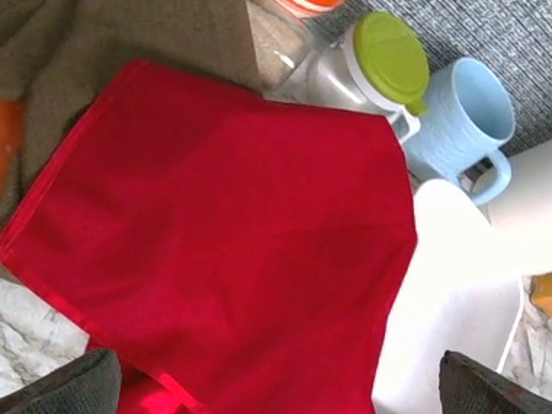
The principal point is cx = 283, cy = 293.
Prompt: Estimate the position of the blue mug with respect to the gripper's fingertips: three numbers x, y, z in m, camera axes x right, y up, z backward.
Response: (0.173, 0.173, -0.359)

